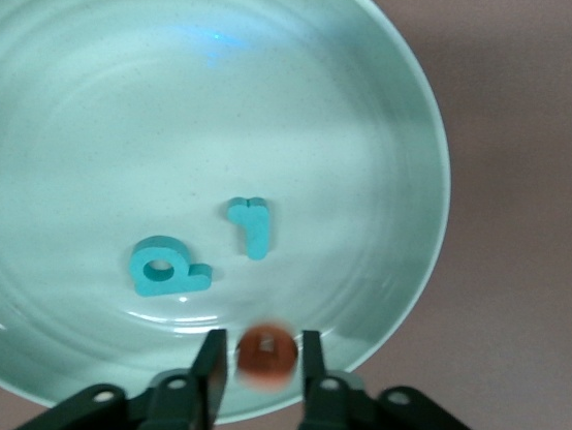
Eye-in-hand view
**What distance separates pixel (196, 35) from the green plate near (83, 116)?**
4.9 centimetres

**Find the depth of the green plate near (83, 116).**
14.0 centimetres

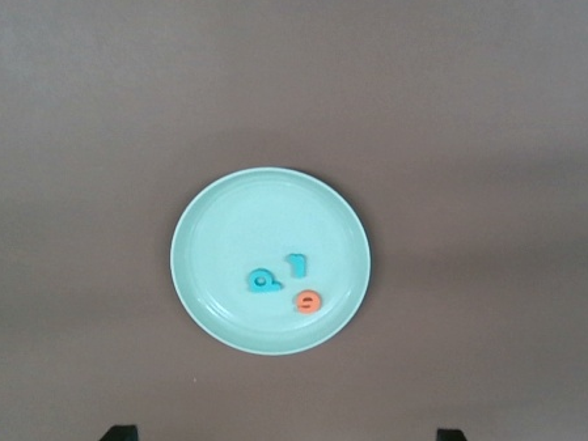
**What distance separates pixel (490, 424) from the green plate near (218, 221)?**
39.4 centimetres

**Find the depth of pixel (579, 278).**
51.9 centimetres

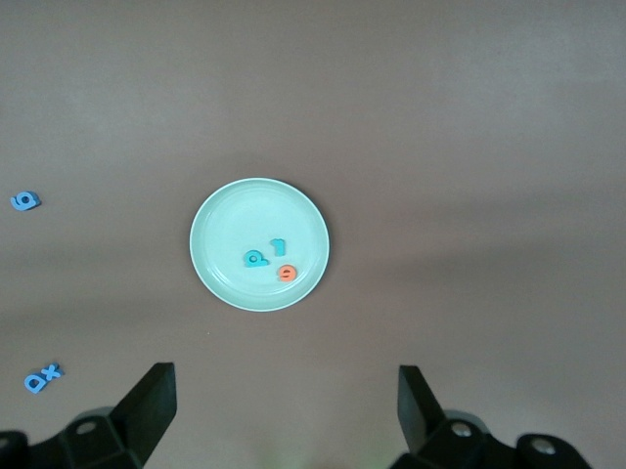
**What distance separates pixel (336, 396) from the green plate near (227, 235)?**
32.4 centimetres

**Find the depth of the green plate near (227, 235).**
55.7 centimetres

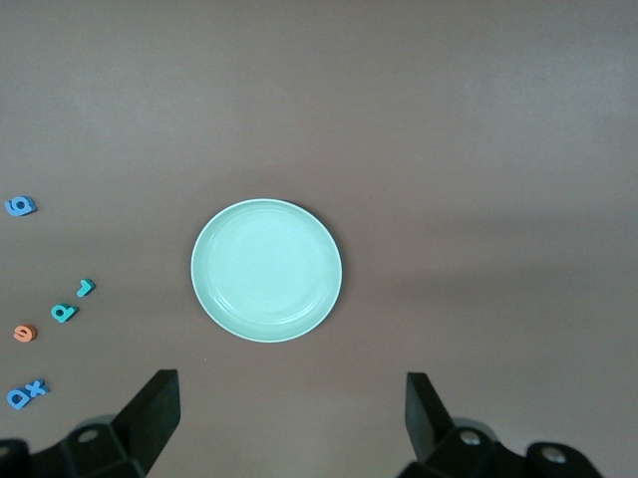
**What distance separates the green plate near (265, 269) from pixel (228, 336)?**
11.8 centimetres

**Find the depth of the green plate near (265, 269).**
52.8 centimetres

